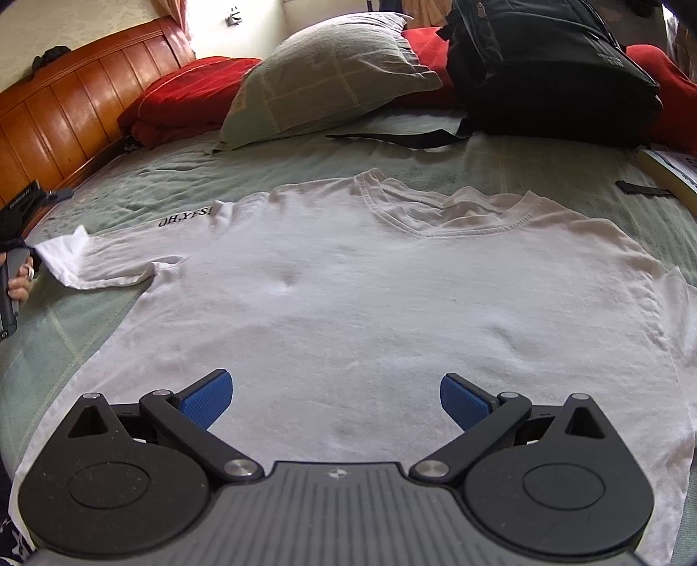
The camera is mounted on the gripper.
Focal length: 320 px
Question: Depth-wise, which is further back, the pillow at [331, 74] or the white T-shirt at [392, 305]? Return JSON.
Answer: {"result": "pillow"}

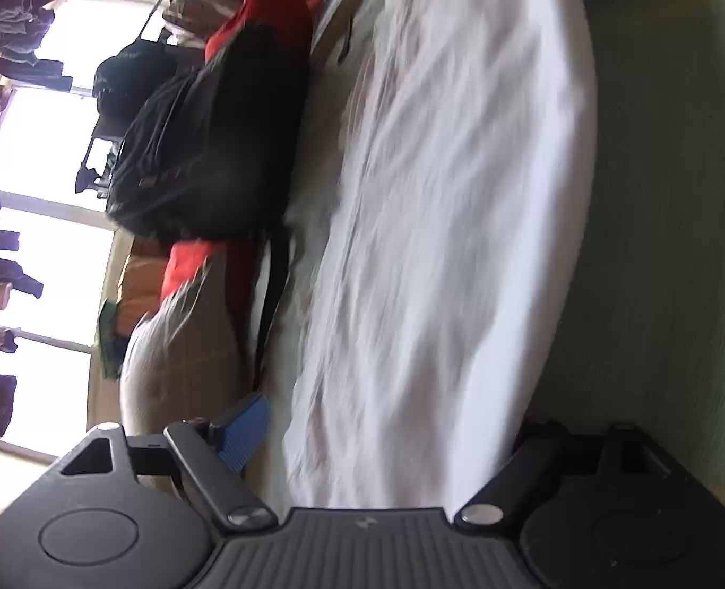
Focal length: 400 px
Question: Depth-wise, which is further back, the black backpack at [200, 149] or point [692, 166]? Return JSON.
Answer: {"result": "black backpack at [200, 149]"}

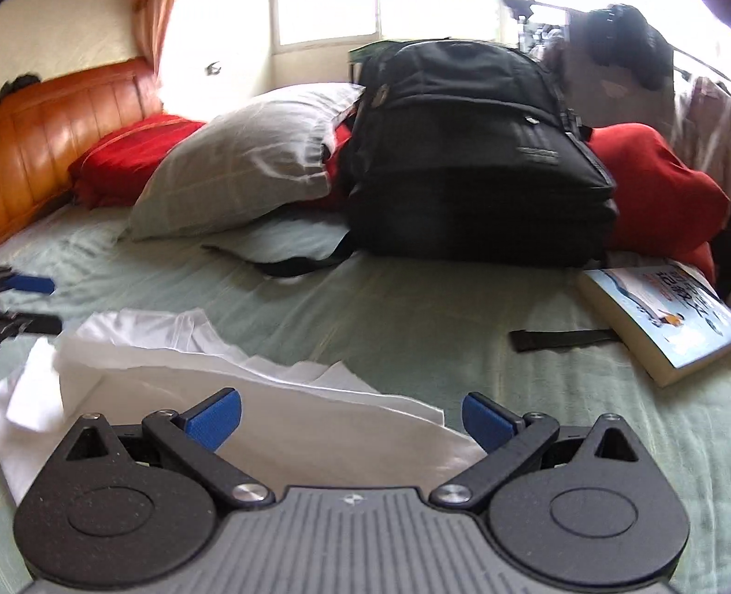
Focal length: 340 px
Question: Depth-wise, which is further back, point [369, 189] or point [385, 254]? Return JSON.
Answer: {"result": "point [385, 254]"}

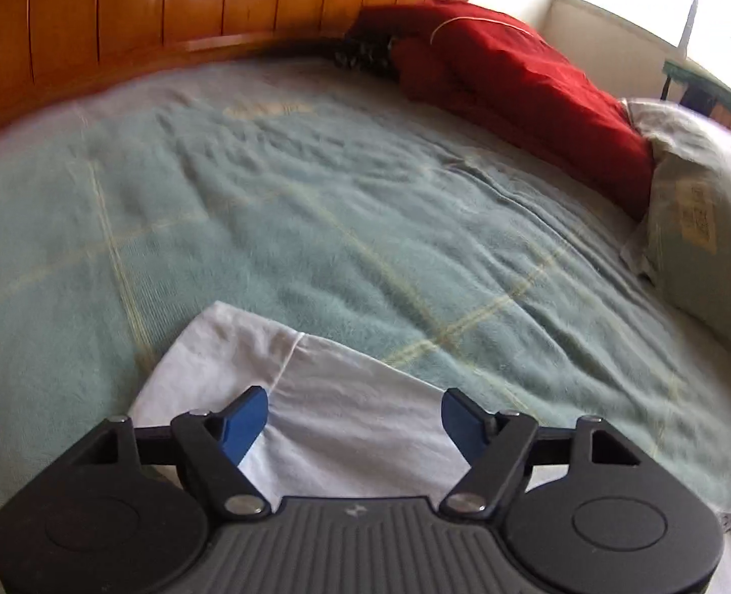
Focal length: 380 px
Question: Depth-wise, which is further back, point [410, 270] or the sleeve at [279, 369]? Return JSON.
Answer: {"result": "point [410, 270]"}

